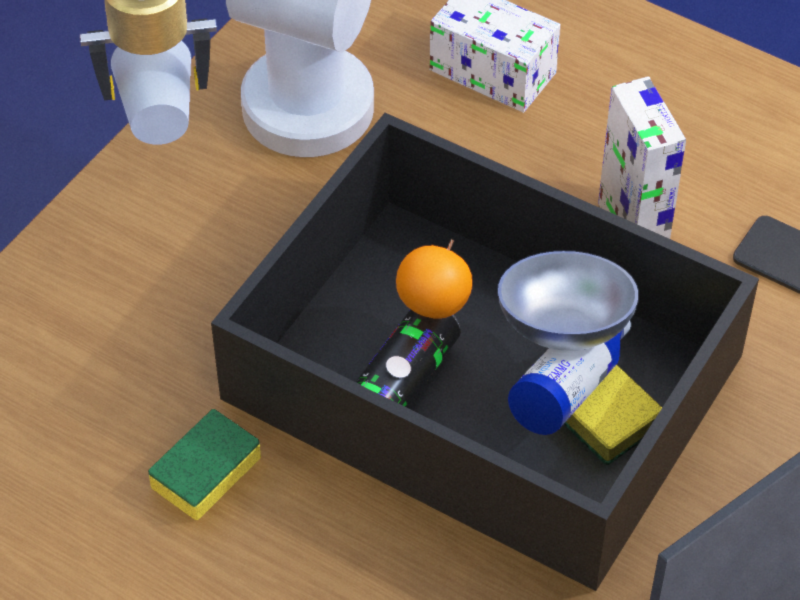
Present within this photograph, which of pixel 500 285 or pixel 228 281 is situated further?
pixel 228 281

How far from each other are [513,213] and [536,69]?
0.221 meters

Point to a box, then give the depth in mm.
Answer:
(495, 49), 2119 mm

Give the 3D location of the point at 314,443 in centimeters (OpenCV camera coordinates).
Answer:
(-7.9, 13.3, 190.2)

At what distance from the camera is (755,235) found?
6.733 ft

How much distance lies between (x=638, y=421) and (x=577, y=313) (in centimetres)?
11.4

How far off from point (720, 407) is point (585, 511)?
0.264 meters

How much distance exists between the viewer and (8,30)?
3.316 metres

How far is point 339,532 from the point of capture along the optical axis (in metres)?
1.851

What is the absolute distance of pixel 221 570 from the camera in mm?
1827

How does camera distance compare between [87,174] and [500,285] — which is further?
[87,174]

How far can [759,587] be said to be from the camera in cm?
147.2

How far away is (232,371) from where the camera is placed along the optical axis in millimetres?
1889

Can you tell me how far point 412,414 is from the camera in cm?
178.5

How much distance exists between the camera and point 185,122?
1741 millimetres

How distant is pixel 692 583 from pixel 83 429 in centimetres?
74.0

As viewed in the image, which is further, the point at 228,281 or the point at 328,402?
the point at 228,281

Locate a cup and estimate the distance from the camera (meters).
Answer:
(155, 92), 1.726 meters

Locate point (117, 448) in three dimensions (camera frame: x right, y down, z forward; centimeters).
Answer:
(-26.2, 13.8, 190.7)
